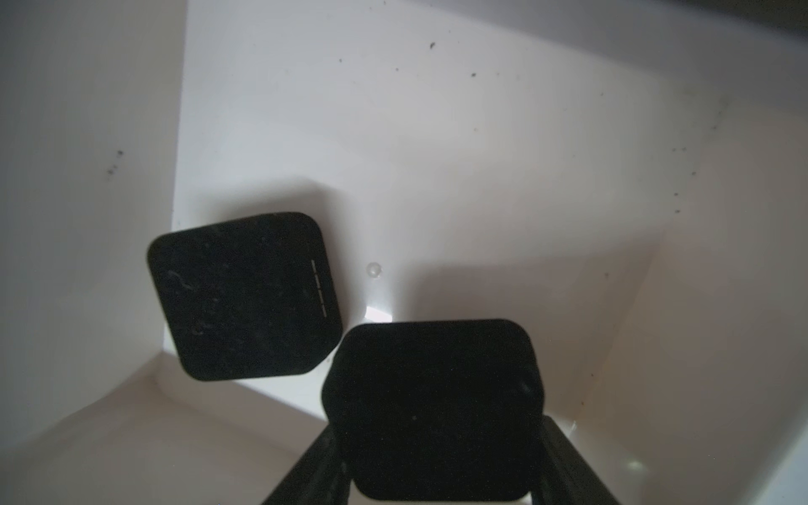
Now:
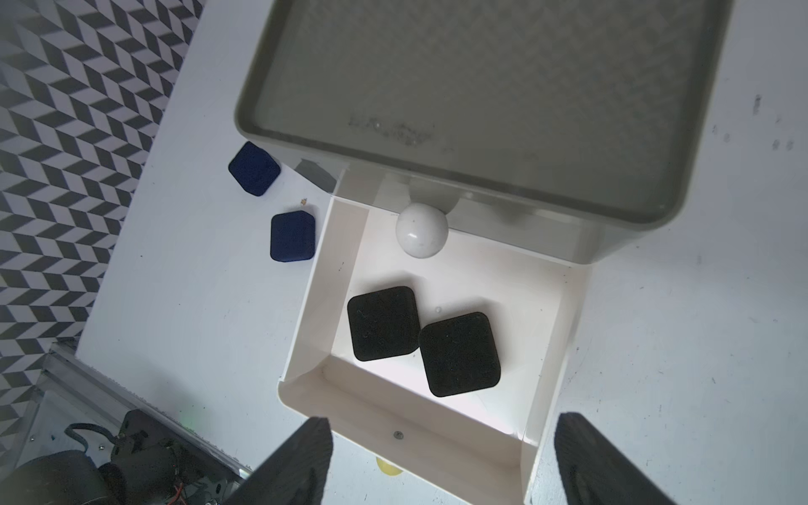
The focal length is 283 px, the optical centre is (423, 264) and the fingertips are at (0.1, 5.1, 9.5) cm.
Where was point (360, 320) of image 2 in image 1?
[181, 294]
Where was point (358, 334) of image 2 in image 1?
[183, 327]
